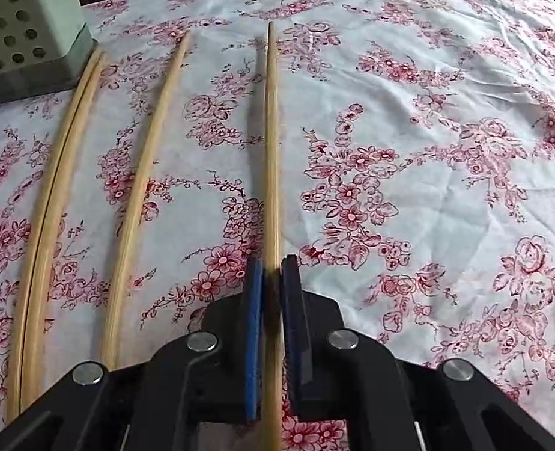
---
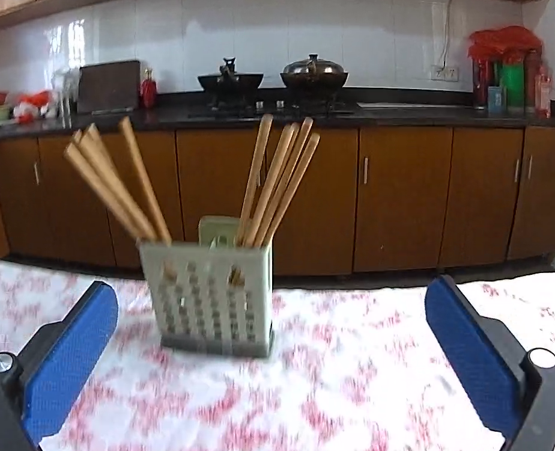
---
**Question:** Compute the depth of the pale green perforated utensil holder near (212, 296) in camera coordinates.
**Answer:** Around 0.368m.

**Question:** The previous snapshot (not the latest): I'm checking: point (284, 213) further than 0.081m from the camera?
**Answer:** Yep.

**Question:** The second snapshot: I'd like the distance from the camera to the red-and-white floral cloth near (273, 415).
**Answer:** Around 0.319m.

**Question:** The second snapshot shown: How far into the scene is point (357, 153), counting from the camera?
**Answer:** Around 1.461m.

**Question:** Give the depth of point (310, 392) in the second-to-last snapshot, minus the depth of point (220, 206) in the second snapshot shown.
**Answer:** -1.505m.

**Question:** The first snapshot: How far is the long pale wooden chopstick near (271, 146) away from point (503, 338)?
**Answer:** Around 0.128m.

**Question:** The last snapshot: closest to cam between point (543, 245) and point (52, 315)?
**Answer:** Point (52, 315).

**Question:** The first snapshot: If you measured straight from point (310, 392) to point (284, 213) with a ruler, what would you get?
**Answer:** Around 0.085m.

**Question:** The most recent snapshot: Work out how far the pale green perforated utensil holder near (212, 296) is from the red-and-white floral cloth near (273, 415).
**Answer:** Around 0.135m.

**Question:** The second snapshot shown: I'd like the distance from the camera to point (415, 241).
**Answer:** Around 1.603m.

